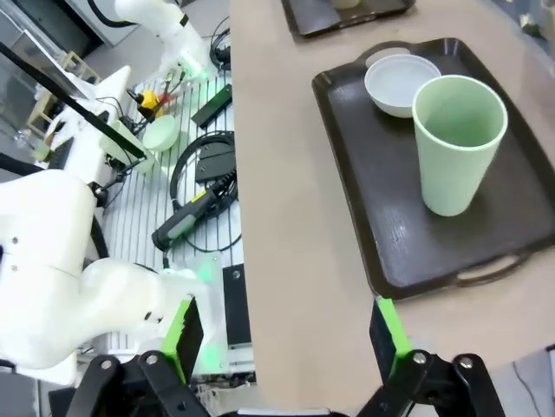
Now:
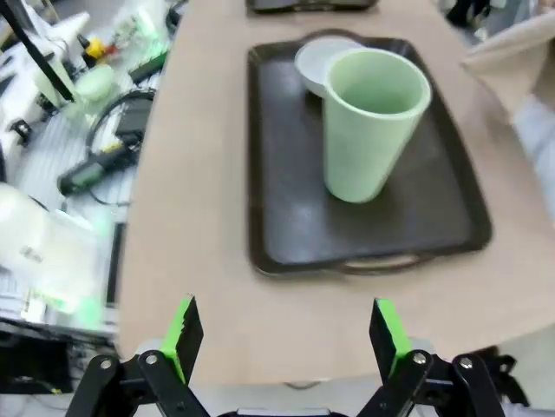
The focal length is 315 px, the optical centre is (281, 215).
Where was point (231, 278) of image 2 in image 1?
[356, 308]
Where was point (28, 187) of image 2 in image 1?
[120, 248]
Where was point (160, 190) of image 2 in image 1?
[269, 237]
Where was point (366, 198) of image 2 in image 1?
[461, 211]
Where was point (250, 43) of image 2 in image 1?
[312, 73]
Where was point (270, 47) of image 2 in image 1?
[331, 72]
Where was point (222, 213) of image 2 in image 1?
[334, 249]
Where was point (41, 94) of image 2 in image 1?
[107, 154]
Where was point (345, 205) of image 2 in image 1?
[445, 220]
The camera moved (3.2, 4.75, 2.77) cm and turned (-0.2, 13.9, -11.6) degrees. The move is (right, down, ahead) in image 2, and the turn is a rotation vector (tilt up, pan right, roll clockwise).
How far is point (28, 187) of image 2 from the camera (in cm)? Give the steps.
Match in image 1: (120, 248)
Lens distortion: too large to triangulate
Depth by eye ≈ 61.0 cm
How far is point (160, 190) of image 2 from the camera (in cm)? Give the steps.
Match in image 1: (269, 237)
Lens distortion: too large to triangulate
Depth by eye ≈ 39.4 cm
